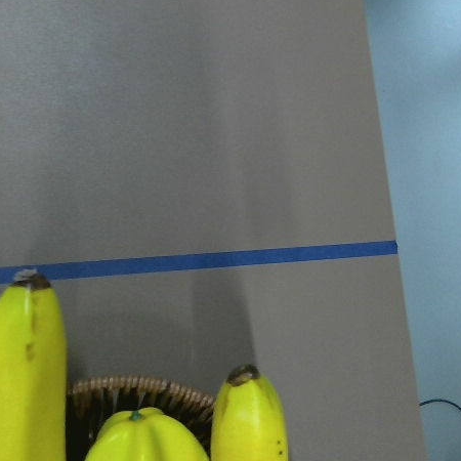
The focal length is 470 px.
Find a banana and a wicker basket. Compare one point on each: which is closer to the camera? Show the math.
Banana: pixel (248, 430), depth ≈ 20.5 cm
Wicker basket: pixel (95, 399), depth ≈ 25.1 cm
Compare the depths: 20.5 < 25.1
Answer: banana
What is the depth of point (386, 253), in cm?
34.6
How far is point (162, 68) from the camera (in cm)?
33.7
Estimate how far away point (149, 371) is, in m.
0.30
